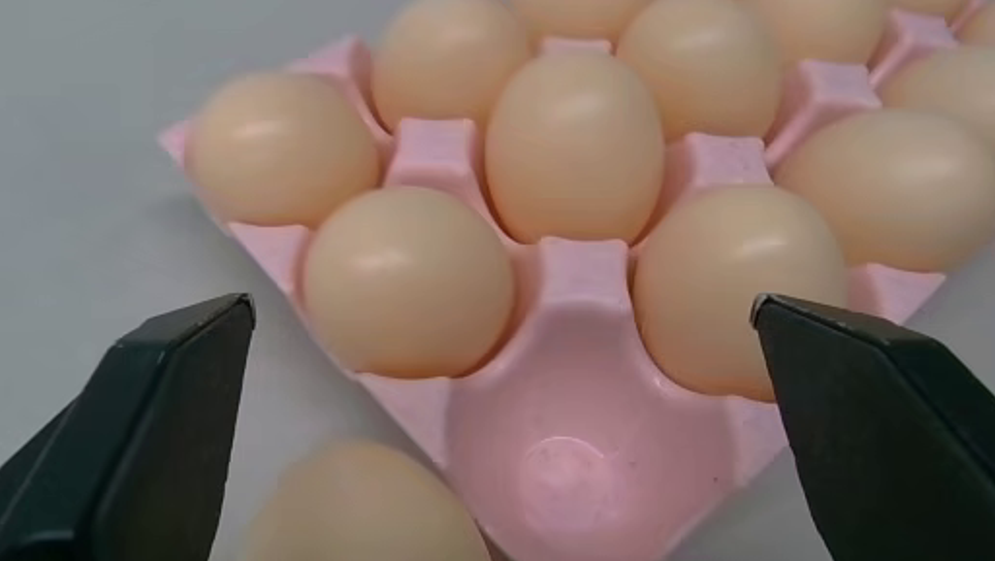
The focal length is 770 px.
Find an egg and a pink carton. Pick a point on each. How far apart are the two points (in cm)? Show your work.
Egg: at (732, 245), depth ≈ 13.3 cm
Pink carton: at (584, 461), depth ≈ 15.1 cm
Difference across the image ≈ 4.7 cm
Depth difference = 15.1 − 13.3 = 1.8 cm
Total distance = √(difference across the image² + depth difference²) = √(4.7² + 1.8²) = 5.0 cm
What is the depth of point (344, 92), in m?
0.178
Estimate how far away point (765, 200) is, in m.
0.137
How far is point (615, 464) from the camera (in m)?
0.148
